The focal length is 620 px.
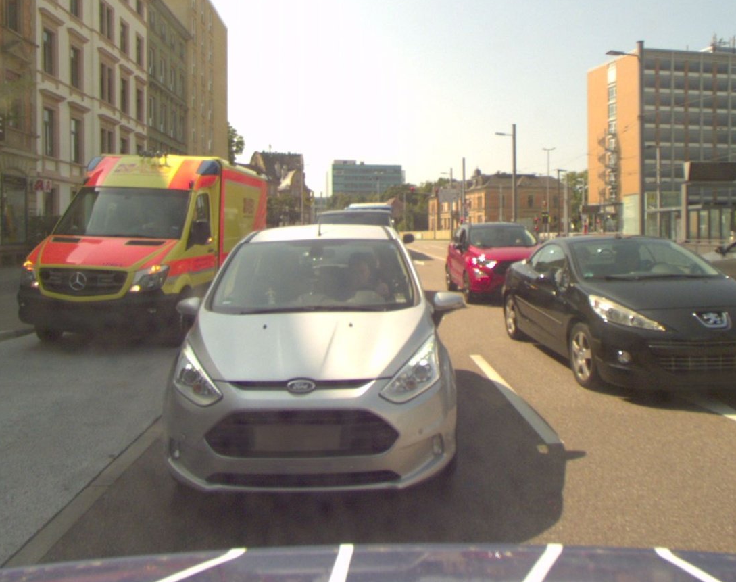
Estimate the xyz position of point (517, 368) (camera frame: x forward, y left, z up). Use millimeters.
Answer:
(7304, -1711, -869)

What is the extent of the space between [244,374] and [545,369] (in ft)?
15.6

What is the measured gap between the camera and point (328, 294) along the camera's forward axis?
597cm

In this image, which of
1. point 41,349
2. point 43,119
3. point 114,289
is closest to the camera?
point 114,289

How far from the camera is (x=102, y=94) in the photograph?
103 ft

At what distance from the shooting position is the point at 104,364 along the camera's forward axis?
7483mm

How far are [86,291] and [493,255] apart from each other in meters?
7.57

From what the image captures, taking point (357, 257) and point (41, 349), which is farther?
point (41, 349)

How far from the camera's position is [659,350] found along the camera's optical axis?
5140mm

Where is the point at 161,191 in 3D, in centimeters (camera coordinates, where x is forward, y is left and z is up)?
(860, 296, 143)

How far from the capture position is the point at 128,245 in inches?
313

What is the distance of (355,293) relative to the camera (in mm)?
4930

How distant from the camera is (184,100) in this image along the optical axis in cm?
4602

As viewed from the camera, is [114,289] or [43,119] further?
[43,119]

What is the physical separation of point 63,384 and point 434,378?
470 centimetres

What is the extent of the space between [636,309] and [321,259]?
9.34 ft

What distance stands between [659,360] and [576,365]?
98 cm

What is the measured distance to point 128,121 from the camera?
34.7 metres

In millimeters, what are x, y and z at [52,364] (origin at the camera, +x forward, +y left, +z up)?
(7368, 3811, -870)

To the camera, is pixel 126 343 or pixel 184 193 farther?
pixel 184 193

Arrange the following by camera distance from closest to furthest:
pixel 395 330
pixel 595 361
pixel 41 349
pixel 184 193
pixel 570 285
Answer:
1. pixel 395 330
2. pixel 595 361
3. pixel 570 285
4. pixel 41 349
5. pixel 184 193

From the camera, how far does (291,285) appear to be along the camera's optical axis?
17.4 feet

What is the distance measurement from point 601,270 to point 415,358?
4925mm
